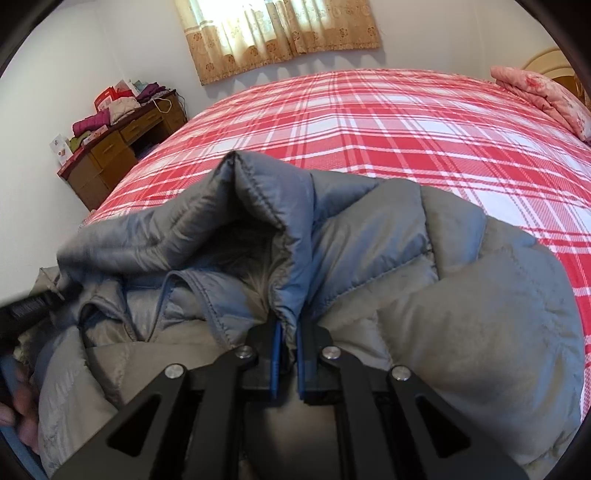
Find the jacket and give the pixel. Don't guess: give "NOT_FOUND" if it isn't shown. 461,314
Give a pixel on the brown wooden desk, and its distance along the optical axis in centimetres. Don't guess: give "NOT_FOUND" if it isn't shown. 110,155, 100 cm
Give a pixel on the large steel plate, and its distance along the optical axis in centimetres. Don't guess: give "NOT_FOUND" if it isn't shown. NOT_FOUND
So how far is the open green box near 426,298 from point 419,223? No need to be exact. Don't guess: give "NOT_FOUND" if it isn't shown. NOT_FOUND
